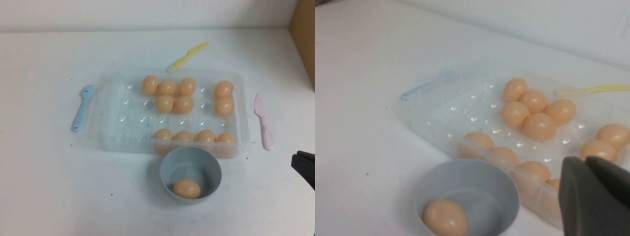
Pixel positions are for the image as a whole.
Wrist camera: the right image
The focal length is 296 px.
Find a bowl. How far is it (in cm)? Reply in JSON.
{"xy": [462, 167], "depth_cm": 39.4}
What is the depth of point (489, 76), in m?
0.623
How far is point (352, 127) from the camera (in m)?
0.512
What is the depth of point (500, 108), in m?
0.537
